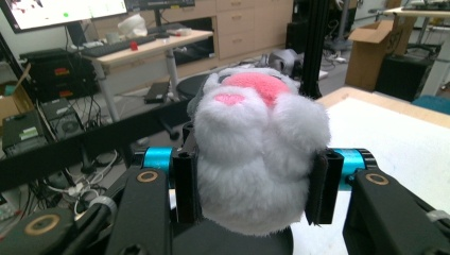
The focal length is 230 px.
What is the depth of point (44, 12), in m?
1.175
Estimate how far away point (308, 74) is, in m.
1.438
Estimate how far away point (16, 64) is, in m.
2.123
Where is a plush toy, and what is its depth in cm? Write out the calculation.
Location: (261, 131)
Opposite edges: (198, 158), (328, 141)
Apparent span = √((328 − 198)² + (158 − 141)²) = 131 px
Real span ≈ 4.5 cm
Depth = focal length × real span ÷ apparent span = 230 × 4.5 ÷ 131 = 7.9 cm
